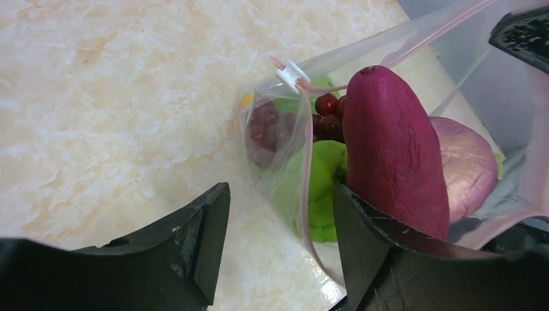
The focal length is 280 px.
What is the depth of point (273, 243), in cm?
36.3
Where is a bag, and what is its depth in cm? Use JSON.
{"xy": [477, 87], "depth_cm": 54.4}
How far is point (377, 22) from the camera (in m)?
0.524
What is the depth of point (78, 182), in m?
0.323
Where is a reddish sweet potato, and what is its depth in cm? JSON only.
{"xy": [395, 176], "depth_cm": 11.9}
